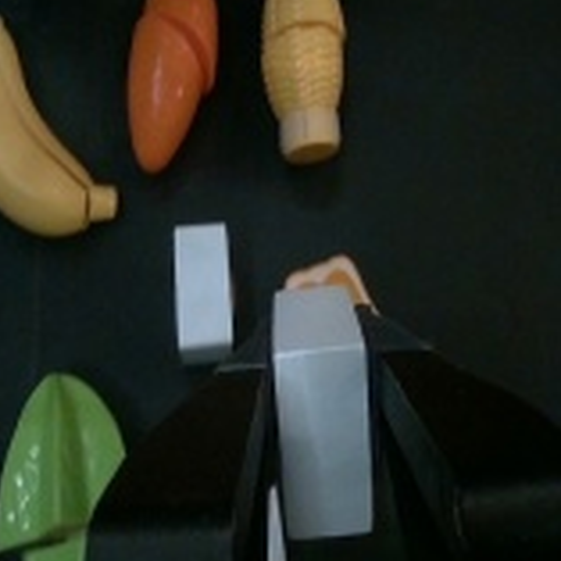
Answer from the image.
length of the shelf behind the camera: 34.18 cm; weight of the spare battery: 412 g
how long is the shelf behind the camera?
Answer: the shelf behind the camera is 34.18 cm long.
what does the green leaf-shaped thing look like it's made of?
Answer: it looks like it's made of shiny plastic.
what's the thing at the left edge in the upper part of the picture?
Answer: a toy banana
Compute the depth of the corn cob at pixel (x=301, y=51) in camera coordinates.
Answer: ~23.4 cm
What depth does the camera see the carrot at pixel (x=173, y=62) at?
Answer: ~22.9 cm
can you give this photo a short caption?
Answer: robot gripper holding a pale block over toy food
